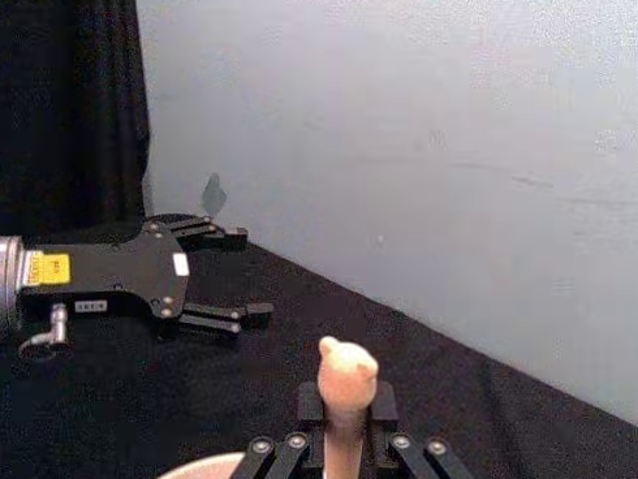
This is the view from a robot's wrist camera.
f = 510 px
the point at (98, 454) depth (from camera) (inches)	13.9
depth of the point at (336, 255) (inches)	25.1
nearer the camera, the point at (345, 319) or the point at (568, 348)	point at (568, 348)
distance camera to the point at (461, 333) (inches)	20.7
